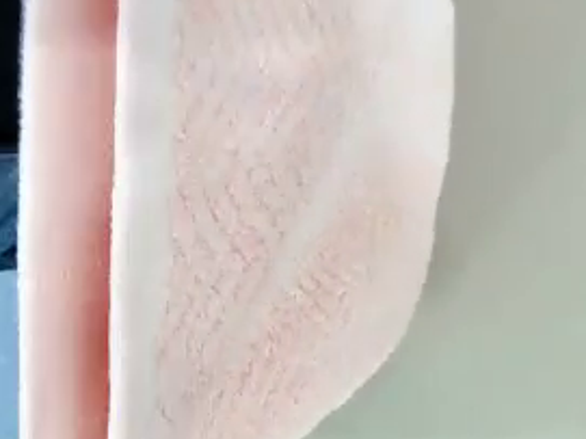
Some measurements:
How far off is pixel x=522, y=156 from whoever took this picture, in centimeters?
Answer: about 51.6 centimeters
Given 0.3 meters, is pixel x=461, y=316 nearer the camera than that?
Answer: no
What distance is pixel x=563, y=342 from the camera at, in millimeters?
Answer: about 517 millimeters
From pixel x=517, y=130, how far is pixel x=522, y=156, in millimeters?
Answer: about 18 millimeters
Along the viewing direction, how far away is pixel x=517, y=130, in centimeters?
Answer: about 51.5 centimeters
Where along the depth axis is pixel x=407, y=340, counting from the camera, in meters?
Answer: about 0.559 meters
